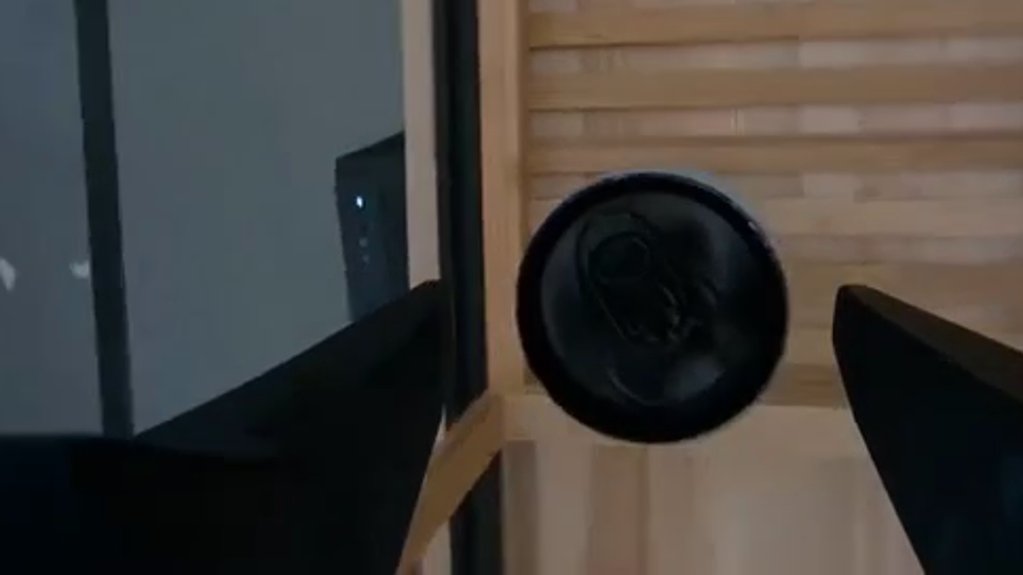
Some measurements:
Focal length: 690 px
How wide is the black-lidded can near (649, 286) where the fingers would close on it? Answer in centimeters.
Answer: Around 5.4 cm across.
